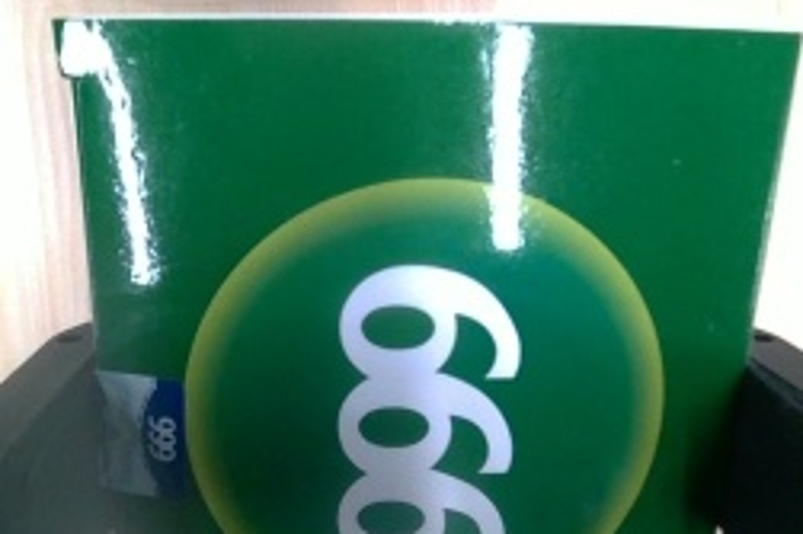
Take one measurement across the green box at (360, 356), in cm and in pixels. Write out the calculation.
Physical size ≈ 7.4 cm
Edges: (97, 356), (747, 356)
Size in the image = 747 - 97 = 650 px
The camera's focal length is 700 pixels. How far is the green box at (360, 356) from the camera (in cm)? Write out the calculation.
Depth = focal length * physical size / size in the image = 700 * 7.4 / 650 = 8.0 cm
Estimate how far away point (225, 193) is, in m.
0.07
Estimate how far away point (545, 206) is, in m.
0.07
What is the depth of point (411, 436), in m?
0.08
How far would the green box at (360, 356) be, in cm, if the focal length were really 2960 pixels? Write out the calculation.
Depth = focal length * physical size / size in the image = 2960 * 7.4 / 650 = 33.7 cm
